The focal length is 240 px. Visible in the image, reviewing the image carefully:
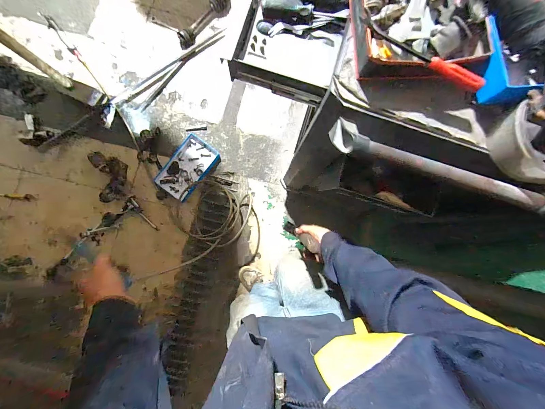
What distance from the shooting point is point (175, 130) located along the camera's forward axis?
1480 mm

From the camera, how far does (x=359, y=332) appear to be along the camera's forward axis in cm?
41.2

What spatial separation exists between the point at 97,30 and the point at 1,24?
0.623 meters

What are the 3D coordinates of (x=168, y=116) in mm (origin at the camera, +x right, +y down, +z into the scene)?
(-651, -551, 1484)

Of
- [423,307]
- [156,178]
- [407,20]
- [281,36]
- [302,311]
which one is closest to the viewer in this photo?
[423,307]

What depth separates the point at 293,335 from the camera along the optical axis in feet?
1.119

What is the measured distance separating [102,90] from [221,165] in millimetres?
865

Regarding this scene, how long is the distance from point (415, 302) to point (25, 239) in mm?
2036

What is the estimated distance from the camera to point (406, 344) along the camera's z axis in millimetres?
220

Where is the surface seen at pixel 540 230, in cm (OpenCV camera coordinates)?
(49.1, 4.7, 43.4)

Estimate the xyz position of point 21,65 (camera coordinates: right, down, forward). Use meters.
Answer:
(-1.589, -0.879, 1.498)

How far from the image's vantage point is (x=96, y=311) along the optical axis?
36.6 cm

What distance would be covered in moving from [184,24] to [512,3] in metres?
1.788

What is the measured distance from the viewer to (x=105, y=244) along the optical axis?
144.4 cm

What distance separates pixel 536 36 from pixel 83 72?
2027mm

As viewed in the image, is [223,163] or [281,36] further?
[223,163]

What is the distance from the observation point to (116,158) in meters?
1.420

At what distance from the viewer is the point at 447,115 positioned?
0.431 metres

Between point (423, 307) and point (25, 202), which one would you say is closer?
point (423, 307)

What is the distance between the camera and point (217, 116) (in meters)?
1.528

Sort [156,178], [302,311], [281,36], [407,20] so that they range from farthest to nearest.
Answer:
[156,178] → [302,311] → [281,36] → [407,20]

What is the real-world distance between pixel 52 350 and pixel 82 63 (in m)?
1.860

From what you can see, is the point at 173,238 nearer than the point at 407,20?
No
